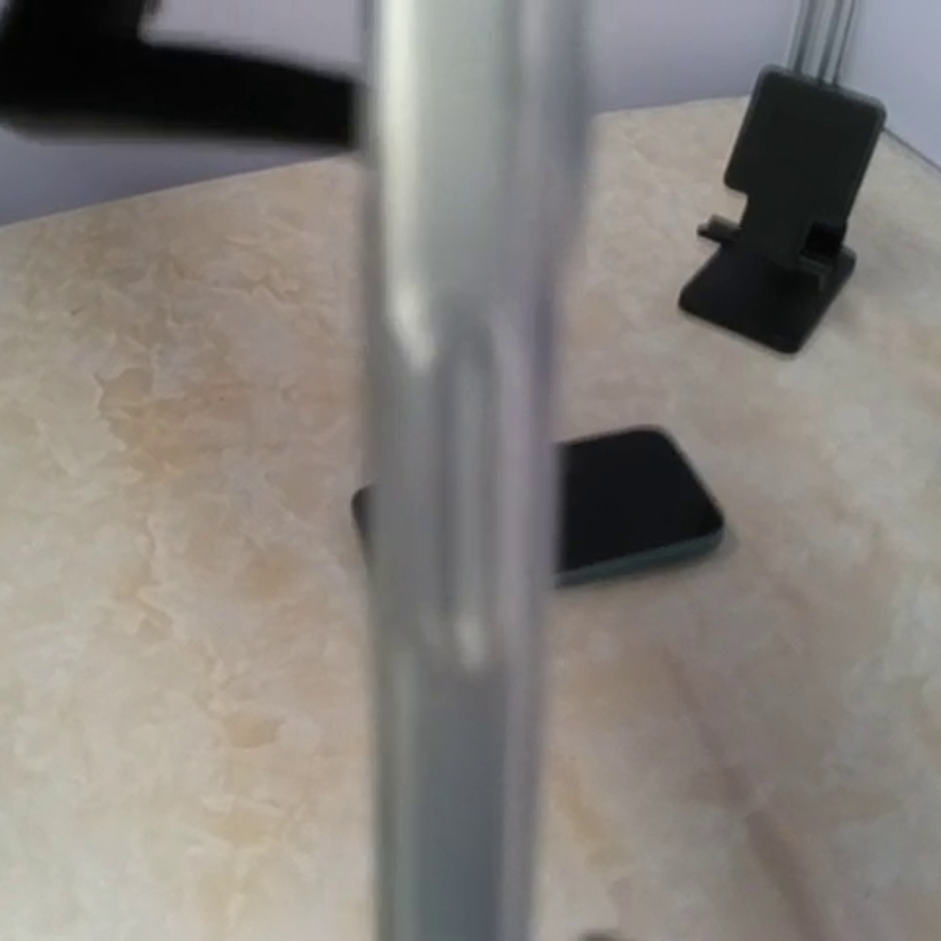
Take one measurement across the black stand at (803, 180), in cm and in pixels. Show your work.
Real size ~ 13.4 cm
Edges: (743, 335), (839, 89)
Apparent size = sqrt((839 - 743)**2 + (335 - 89)**2) = 264 px
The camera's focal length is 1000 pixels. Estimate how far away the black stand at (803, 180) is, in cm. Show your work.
Depth = focal length * real size / apparent size = 1000 * 13.4 / 264 = 50.8 cm
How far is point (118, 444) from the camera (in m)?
0.445
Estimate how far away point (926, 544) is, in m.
0.410
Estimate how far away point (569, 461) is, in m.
0.429
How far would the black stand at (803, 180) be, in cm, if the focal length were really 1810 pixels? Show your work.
Depth = focal length * real size / apparent size = 1810 * 13.4 / 264 = 91.9 cm
